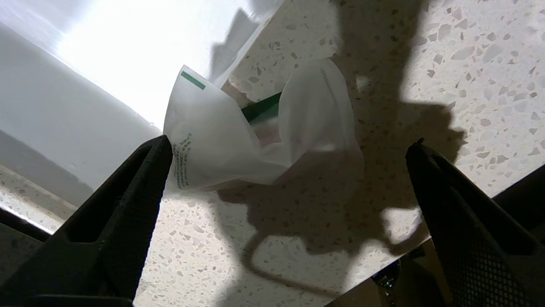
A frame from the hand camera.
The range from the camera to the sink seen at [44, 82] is 25 cm.
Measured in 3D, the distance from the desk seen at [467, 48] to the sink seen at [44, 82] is 28 cm.
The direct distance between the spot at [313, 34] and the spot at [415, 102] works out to 5 cm.
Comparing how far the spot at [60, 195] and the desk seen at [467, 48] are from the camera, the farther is the spot at [60, 195].
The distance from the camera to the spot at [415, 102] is 13 cm.
